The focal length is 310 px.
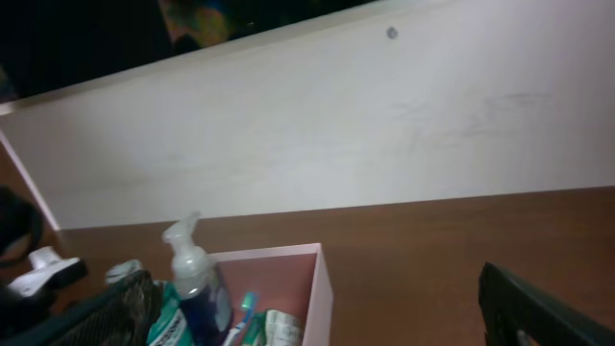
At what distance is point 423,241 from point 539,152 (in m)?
0.27

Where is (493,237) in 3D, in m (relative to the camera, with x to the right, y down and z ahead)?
(0.299, 0.104, 0.491)

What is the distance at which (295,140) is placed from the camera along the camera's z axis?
2.173 feet

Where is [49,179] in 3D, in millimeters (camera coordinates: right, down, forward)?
(-746, 21, 902)

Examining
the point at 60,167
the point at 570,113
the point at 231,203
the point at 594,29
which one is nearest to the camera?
the point at 594,29

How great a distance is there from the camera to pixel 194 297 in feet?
1.23

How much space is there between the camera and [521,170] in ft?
1.87

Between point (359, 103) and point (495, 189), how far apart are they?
310 mm

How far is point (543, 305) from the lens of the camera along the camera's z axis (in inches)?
2.68

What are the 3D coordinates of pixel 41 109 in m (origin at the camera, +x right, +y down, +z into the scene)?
(-0.690, -0.165, 0.810)

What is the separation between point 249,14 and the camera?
24.74 inches

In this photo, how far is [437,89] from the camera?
0.55 meters

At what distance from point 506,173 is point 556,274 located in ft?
0.75

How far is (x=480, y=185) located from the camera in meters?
0.60

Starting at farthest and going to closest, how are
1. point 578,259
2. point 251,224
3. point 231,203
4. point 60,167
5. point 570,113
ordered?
1. point 60,167
2. point 231,203
3. point 251,224
4. point 570,113
5. point 578,259

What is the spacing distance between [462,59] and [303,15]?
11.87 inches

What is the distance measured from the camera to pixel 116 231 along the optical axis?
85.4 centimetres

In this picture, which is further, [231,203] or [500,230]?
[231,203]

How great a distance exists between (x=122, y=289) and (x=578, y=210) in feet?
2.14

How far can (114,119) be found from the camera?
2.498 feet

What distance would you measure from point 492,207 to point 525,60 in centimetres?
25.6

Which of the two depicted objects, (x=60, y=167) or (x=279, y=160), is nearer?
(x=279, y=160)

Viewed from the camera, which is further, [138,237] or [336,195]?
[138,237]
